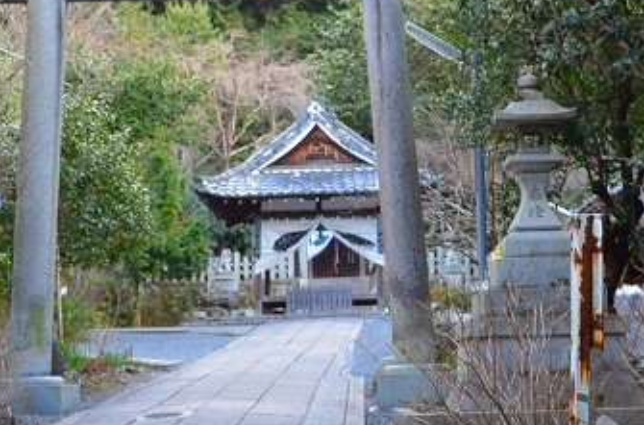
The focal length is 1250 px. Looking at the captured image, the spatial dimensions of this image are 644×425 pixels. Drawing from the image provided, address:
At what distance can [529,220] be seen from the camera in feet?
31.2

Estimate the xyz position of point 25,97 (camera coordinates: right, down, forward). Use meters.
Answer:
(-2.73, -1.06, 11.93)

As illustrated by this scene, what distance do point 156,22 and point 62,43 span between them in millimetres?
21300

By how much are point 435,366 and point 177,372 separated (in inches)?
291

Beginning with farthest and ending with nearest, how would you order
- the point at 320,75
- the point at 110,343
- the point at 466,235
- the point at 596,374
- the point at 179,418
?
the point at 320,75 → the point at 466,235 → the point at 110,343 → the point at 179,418 → the point at 596,374

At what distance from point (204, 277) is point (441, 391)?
25854 mm

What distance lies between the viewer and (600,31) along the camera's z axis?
8359 millimetres

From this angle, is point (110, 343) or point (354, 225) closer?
point (110, 343)

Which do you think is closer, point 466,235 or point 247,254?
point 466,235

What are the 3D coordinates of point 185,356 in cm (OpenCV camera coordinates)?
(-208, 221, 1924)

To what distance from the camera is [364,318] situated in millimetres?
31119

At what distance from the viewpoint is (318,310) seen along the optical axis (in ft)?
111

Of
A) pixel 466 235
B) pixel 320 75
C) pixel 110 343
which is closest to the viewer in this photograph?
pixel 110 343

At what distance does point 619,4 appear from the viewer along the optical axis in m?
8.03

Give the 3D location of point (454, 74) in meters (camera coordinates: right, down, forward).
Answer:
(1.82, -1.89, 17.18)

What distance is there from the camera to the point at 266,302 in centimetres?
3408

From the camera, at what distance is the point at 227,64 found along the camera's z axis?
1352 inches

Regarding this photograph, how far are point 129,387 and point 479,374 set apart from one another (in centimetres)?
688

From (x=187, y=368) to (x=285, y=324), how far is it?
12441 millimetres

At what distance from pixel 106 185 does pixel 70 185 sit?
61 cm

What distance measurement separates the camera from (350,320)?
30.4 m

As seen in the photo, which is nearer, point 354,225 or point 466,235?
point 466,235

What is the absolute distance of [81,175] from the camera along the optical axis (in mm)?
16077
